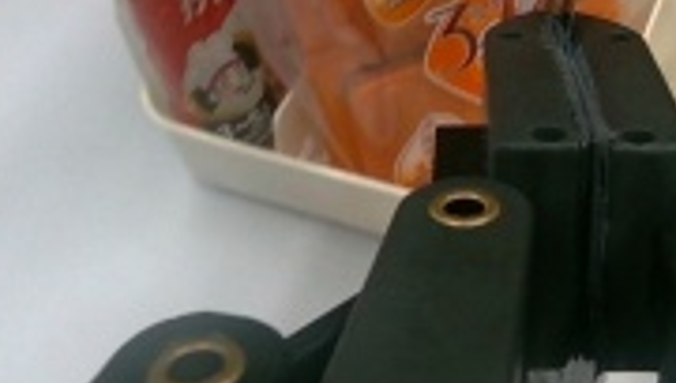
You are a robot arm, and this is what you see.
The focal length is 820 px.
Q1. Say the depth of the surface at x=1, y=5. [millimetres]
A1. around 468mm

Q2. Say the depth of the surface at x=377, y=321. [millimetres]
A2. around 66mm

Q3. Say the depth of the surface at x=354, y=39. [millimetres]
A3. around 273mm

Q4. Say the depth of the surface at x=234, y=144. [millimetres]
A4. around 326mm

Q5. Say the depth of the surface at x=182, y=129. [millimetres]
A5. around 334mm

Q6. Say the depth of the surface at x=610, y=193. [millimetres]
A6. around 84mm

Q7. Say the depth of the surface at x=636, y=249. [millimetres]
A7. around 85mm

